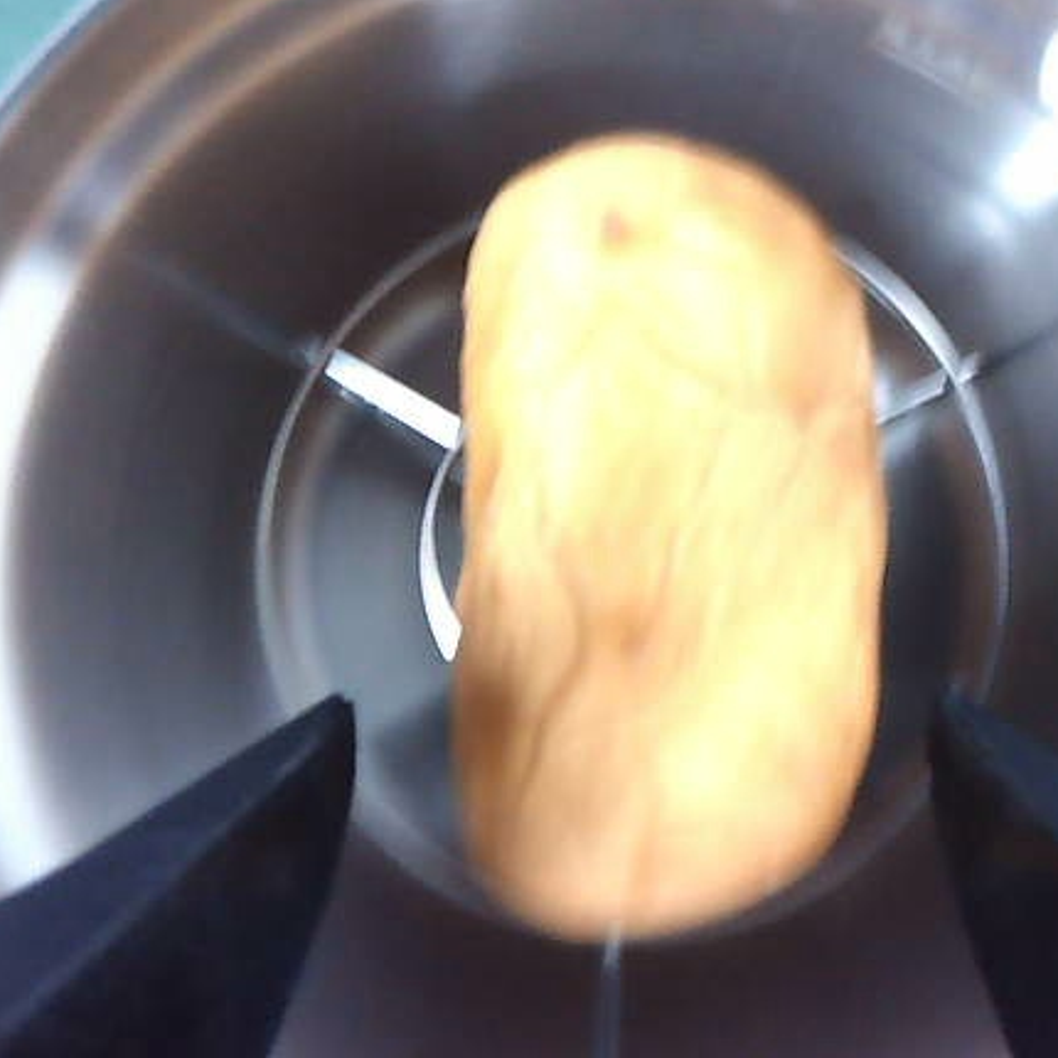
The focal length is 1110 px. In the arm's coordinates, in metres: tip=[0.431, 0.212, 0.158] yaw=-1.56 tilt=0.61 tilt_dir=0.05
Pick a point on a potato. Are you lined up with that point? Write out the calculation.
Potato: pixel (668, 618)
Going straight down, the gripper lands at: (649, 729)
Offset right in the image ~ 0.002 m
Offset up in the image ~ 0.010 m
Image right, in the arm's axes = (cos(yaw), sin(yaw)) = (cos(-1.56), sin(-1.56)) = (0.011, -1.000)
Image up, in the arm's axes = (-sin(yaw), cos(yaw)) = (1.000, 0.011)
Move = offset right * image right + offset up * image up = 0.002 * (0.011, -1.000) + 0.010 * (1.000, 0.011) = (0.010, -0.002) m
Goal = tip + move = (0.431, 0.212) + (0.010, -0.002) = (0.441, 0.210) m
Distance to move = sqrt(0.010**2 + (-0.002)**2) = 0.010 m
Lined up (within 0.02 m)? 0.010 < 0.02, so yes
